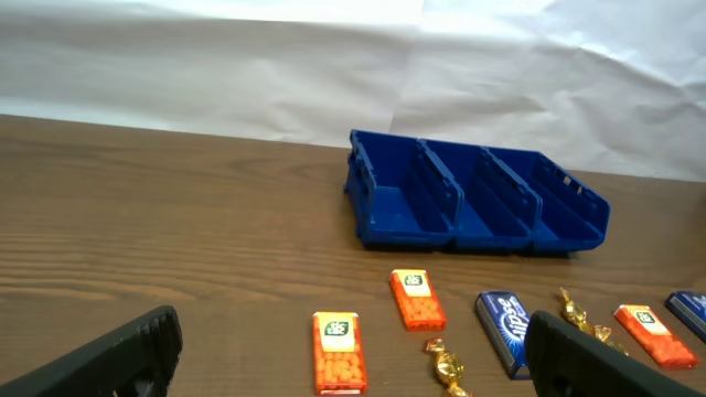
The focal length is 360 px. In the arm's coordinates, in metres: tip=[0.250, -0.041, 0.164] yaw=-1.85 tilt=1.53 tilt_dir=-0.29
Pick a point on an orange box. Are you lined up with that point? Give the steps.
Orange box: at (339, 352)
Where the gripper would land if it went straight down: below the image
Error right in the image ≈ 0.017 m
Error up in the image ≈ 0.111 m
Image right, in the arm's axes = (cos(yaw), sin(yaw)) = (cos(-1.85), sin(-1.85)) = (-0.276, -0.961)
Image up, in the arm's axes = (-sin(yaw), cos(yaw)) = (0.961, -0.276)
Move = error right × image right + error up × image up = 0.017 × (-0.276, -0.961) + 0.111 × (0.961, -0.276) = (0.102, -0.047) m
Target = tip + move = (0.250, -0.041) + (0.102, -0.047) = (0.352, -0.088) m
Distance to move = √(0.102² + (-0.047)²) = 0.112 m
Lined up (within 0.02 m)? 0.112 ≥ 0.02, so no
